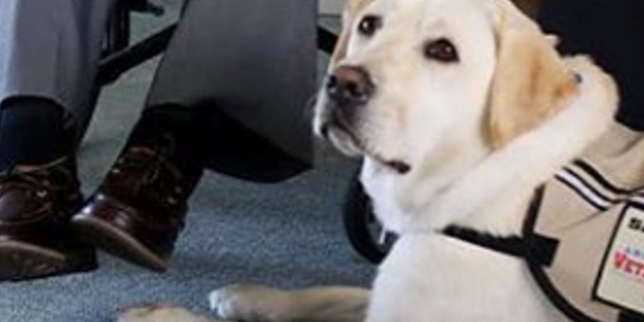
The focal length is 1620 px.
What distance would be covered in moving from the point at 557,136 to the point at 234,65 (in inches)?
16.0

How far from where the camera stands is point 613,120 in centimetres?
130

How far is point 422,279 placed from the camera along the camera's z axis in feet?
4.11

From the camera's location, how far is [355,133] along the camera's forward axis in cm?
122

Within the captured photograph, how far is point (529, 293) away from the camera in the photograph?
1233mm

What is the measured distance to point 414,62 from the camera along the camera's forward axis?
1222 mm

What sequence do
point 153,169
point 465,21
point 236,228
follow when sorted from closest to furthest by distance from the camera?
1. point 465,21
2. point 153,169
3. point 236,228

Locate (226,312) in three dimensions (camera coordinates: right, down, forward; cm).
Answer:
(-9, 14, 149)

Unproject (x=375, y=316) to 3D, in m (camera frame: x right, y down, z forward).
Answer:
(0.04, 0.12, 1.28)

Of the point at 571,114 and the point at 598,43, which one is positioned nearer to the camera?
the point at 571,114

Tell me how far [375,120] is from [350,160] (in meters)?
1.02

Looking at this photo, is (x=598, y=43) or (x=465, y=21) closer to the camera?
(x=465, y=21)

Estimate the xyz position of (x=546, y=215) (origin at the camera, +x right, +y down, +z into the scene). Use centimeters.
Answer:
(17, 4, 124)

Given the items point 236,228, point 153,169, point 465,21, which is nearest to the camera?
point 465,21

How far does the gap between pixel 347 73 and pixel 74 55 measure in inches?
16.9

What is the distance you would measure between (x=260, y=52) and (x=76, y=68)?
17cm

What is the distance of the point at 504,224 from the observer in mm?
1244

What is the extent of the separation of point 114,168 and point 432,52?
375 mm

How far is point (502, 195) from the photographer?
4.10ft

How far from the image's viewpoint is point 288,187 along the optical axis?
2080 millimetres

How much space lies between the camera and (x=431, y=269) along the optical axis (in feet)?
4.10

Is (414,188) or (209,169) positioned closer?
(414,188)

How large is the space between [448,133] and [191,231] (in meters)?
0.66
